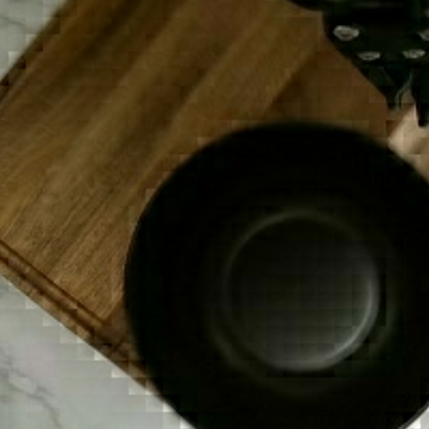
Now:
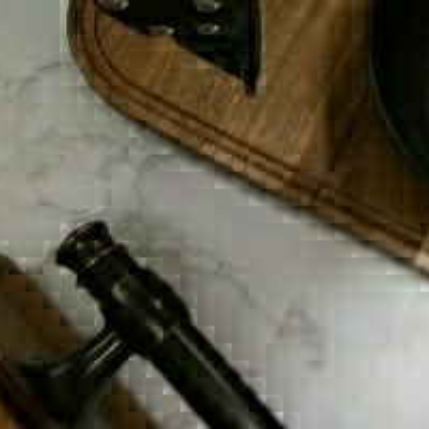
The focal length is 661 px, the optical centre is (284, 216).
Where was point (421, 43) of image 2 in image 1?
[212, 237]
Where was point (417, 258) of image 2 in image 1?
hidden
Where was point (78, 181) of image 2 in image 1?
out of view
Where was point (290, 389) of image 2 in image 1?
out of view
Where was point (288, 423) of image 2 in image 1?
out of view
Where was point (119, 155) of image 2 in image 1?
out of view
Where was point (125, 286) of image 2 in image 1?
out of view
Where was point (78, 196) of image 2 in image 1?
out of view
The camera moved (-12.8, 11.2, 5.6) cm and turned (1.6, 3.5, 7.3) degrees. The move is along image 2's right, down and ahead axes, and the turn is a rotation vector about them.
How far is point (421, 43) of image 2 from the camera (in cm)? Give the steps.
Match in image 1: (212, 237)
Lens distortion: small
Without the rotation = (212, 237) rotated by (-1.6, -3.5, -7.3) degrees = (175, 267)
Shift in x = 175 - 421 = -246 px
Pixels from centre = 175 - 284 = -109 px
Depth = (focal length * move right - pixels from centre * move ahead) / shift = (661 * (-12.8) - (-109) * 5.6) / (-246) = (-8460.8 - (-610.4)) / (-246) = -7850.4 / (-246) = 31.9 cm
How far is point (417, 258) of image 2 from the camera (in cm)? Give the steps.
Match in image 1: hidden, so can't triangulate
Estimated depth ≈ 31.8 cm
